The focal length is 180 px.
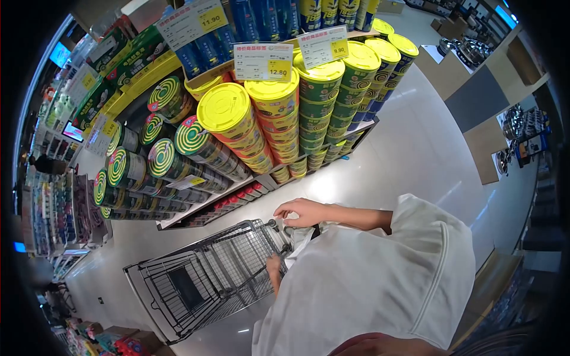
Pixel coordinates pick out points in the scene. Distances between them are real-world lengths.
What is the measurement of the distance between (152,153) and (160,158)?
5.2 centimetres

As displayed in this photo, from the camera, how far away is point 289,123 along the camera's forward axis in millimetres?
540

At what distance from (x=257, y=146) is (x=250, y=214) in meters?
0.978

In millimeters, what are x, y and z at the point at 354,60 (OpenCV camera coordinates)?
(185, -358, 408)

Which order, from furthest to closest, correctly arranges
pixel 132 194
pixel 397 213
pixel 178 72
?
pixel 132 194, pixel 178 72, pixel 397 213

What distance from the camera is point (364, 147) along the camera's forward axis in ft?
5.519

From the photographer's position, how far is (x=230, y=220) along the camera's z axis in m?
1.519

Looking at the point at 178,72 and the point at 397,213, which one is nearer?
the point at 397,213

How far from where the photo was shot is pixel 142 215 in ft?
2.259

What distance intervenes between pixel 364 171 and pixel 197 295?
172.2 cm

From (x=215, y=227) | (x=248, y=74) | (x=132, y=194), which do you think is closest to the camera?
(x=248, y=74)

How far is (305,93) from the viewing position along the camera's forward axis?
18.64 inches

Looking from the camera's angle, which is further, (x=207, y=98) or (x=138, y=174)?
(x=138, y=174)

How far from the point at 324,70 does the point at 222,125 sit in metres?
0.294

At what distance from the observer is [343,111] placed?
25.66 inches

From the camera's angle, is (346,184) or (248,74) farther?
(346,184)

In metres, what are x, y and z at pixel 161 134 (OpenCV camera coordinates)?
(-0.469, -0.186, 0.522)

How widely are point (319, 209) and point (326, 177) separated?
1.211 meters

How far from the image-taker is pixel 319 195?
1597mm

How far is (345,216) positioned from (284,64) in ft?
1.351

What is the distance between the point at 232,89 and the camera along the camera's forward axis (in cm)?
39.5

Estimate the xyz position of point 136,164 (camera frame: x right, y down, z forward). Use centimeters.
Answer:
(-49.4, -6.9, 42.7)

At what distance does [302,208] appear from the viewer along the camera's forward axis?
48.8 cm
